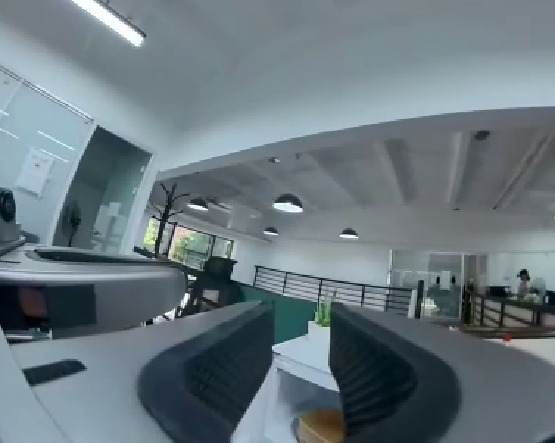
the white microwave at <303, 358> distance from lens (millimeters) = 417
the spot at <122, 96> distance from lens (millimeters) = 2478
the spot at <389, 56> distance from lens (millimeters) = 1302
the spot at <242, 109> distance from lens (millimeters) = 2243
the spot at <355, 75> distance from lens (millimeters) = 1448
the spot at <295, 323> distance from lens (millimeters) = 1240
